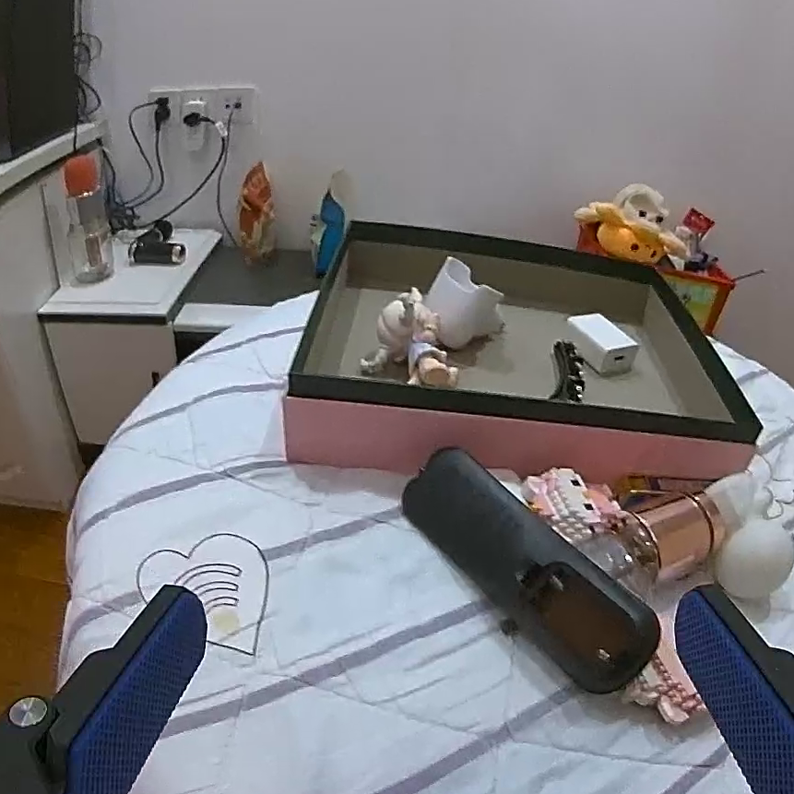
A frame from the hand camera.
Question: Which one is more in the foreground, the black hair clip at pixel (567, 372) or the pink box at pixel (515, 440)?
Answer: The pink box is nearer the lens.

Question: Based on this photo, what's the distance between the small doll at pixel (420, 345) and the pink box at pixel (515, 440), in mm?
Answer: Roughly 96 millimetres in a straight line.

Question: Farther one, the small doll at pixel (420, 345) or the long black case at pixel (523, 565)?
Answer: The small doll, I'd say.

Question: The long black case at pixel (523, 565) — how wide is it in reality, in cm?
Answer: Probably around 4.5 centimetres.

